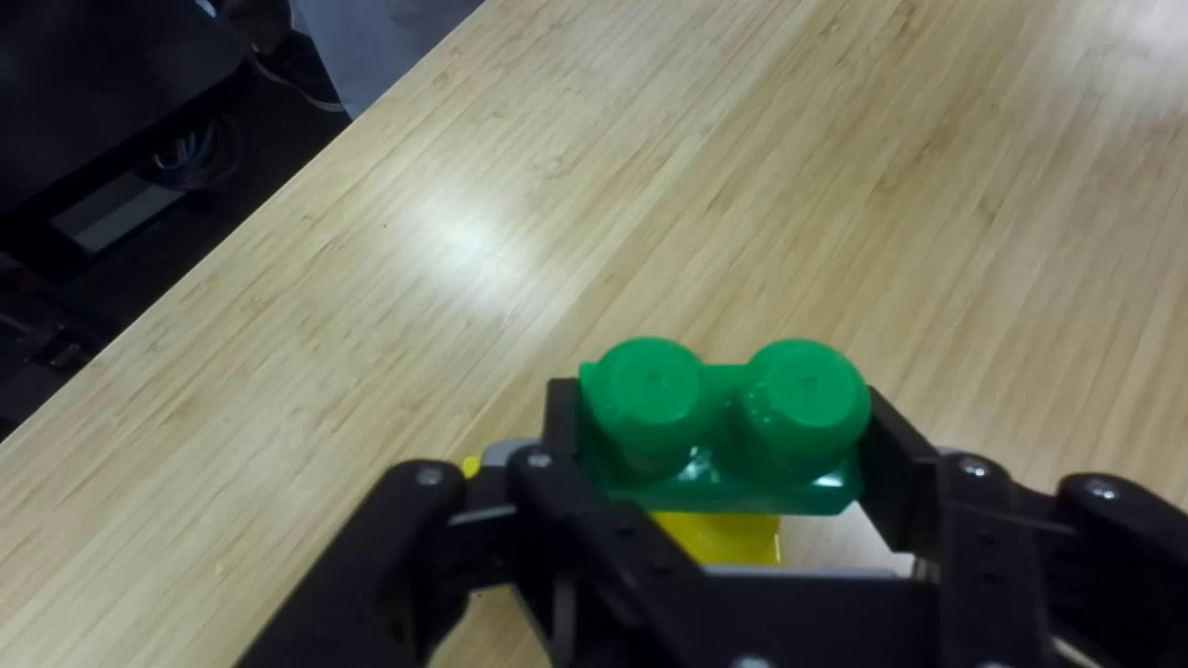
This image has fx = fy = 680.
In real life, the green block located at <723, 437> is about 0.056m long.
The width of the green block located at <723, 437> is 0.032m.
The camera's distance to the green block located at <723, 437> comes out to 0.146m.
